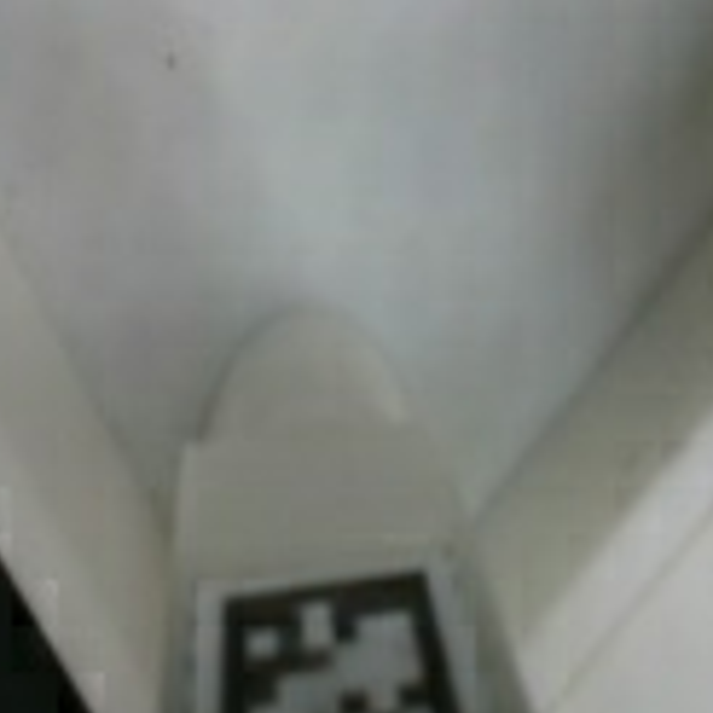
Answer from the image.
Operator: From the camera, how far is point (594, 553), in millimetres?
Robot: That's 119 millimetres.
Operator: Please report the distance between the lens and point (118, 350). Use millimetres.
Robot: Looks like 135 millimetres.
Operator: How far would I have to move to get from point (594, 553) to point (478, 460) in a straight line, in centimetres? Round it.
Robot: Looks like 3 centimetres.
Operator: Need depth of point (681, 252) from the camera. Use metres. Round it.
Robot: I'd estimate 0.14 metres.
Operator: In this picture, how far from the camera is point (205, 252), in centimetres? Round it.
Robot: I'd estimate 13 centimetres.
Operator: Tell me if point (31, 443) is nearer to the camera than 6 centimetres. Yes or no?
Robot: no
